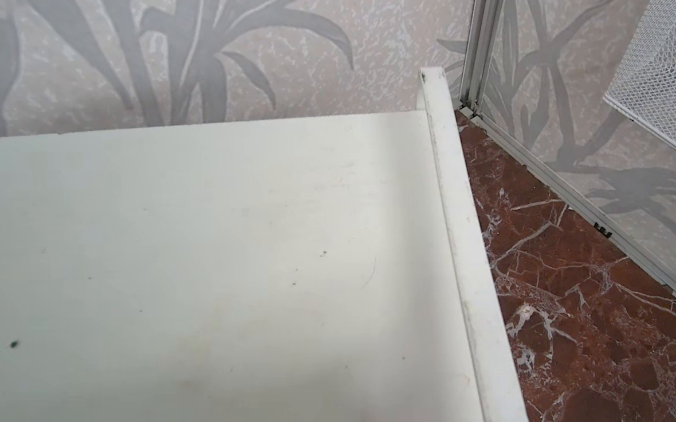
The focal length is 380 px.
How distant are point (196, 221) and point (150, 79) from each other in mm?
326

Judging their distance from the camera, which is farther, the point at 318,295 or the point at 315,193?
the point at 315,193

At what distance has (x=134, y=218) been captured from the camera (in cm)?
18.2

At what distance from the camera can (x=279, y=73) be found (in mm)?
519

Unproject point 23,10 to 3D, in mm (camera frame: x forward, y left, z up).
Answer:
(365, 250, 150)

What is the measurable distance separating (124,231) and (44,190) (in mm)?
48

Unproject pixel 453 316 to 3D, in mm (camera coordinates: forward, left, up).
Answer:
(137, -43, -37)

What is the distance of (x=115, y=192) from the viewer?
0.192 meters

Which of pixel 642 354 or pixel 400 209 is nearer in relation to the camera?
pixel 400 209

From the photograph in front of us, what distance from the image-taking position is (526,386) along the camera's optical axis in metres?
0.414

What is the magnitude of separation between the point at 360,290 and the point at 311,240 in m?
0.030

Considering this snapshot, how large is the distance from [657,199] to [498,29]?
0.350 metres

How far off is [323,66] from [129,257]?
1.415 ft

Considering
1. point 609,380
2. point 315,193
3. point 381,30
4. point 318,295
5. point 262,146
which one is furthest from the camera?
point 381,30

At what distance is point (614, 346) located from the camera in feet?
1.389

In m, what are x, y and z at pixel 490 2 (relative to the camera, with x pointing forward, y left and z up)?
(0.592, -0.241, 0.302)

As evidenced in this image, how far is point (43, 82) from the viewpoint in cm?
40.1

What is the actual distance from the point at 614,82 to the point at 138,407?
18.70 inches

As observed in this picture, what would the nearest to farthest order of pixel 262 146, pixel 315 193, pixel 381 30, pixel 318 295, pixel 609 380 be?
pixel 318 295
pixel 315 193
pixel 262 146
pixel 609 380
pixel 381 30

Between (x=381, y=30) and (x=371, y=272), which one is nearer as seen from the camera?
(x=371, y=272)

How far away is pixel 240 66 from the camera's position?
1.597 ft

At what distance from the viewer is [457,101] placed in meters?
0.722

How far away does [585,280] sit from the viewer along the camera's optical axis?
476mm
